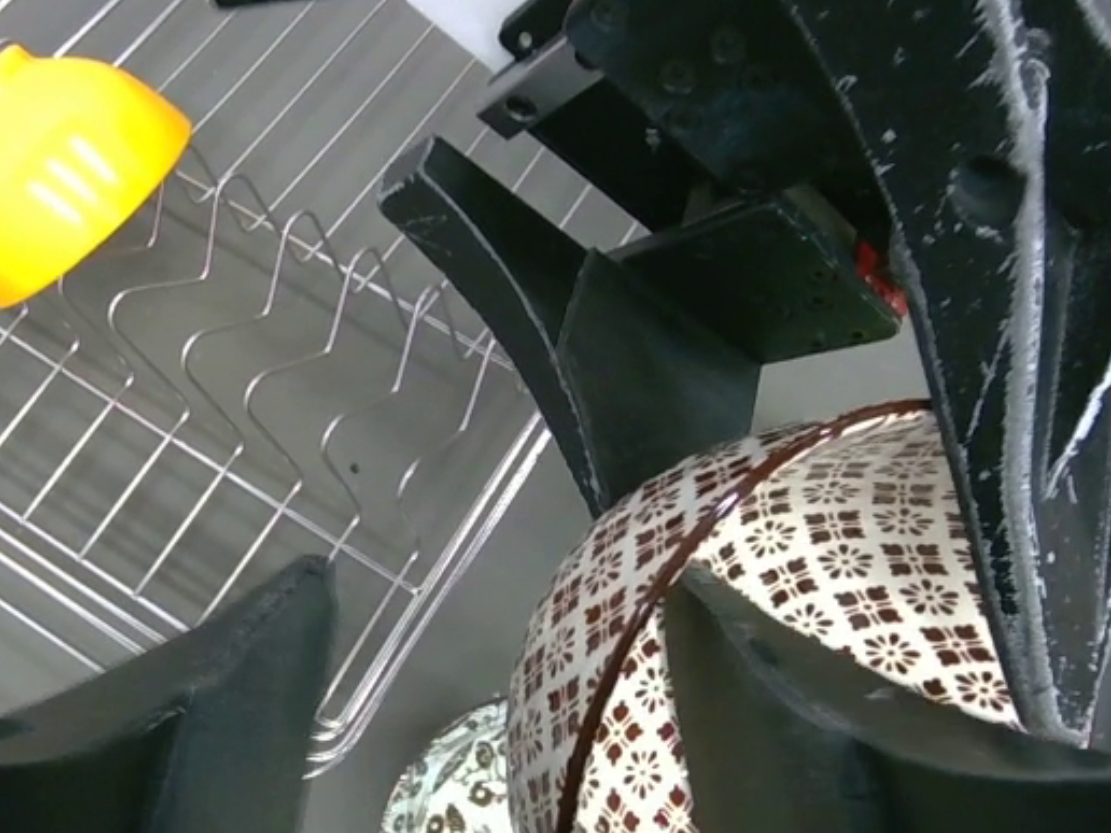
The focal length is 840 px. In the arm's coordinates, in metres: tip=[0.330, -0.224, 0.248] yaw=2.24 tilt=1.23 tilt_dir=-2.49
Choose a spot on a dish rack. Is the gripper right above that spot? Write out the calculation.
Dish rack: pixel (252, 388)
Where the gripper would land: (482, 697)
Offset right in the picture ≈ -0.109 m
Offset up in the picture ≈ 0.140 m
Picture right, in the arm's axes = (cos(yaw), sin(yaw)) = (cos(2.24), sin(2.24)) = (-0.620, 0.784)
Picture up, in the arm's axes = (-sin(yaw), cos(yaw)) = (-0.784, -0.620)
Move = offset right × picture right + offset up × picture up = -0.109 × (-0.620, 0.784) + 0.140 × (-0.784, -0.620) = (-0.042, -0.172) m
New position = tip + move = (0.330, -0.224) + (-0.042, -0.172) = (0.288, -0.396) m
Length of the move = √((-0.042)² + (-0.172)²) = 0.177 m
Lined up (within 0.02 m)? 0.177 ≥ 0.02, so no
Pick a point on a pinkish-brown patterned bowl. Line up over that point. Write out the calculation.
Pinkish-brown patterned bowl: pixel (832, 524)
Where the gripper would land: (482, 697)
Offset right in the picture ≈ 0.063 m
Offset up in the picture ≈ 0.010 m
Picture right, in the arm's axes = (cos(yaw), sin(yaw)) = (cos(2.24), sin(2.24)) = (-0.620, 0.784)
Picture up, in the arm's axes = (-sin(yaw), cos(yaw)) = (-0.784, -0.620)
Move = offset right × picture right + offset up × picture up = 0.063 × (-0.620, 0.784) + 0.010 × (-0.784, -0.620) = (-0.047, 0.043) m
New position = tip + move = (0.330, -0.224) + (-0.047, 0.043) = (0.283, -0.181) m
Length of the move = √((-0.047)² + 0.043²) = 0.064 m
Lined up before moving (within 0.02 m)? 0.064 ≥ 0.02, so no
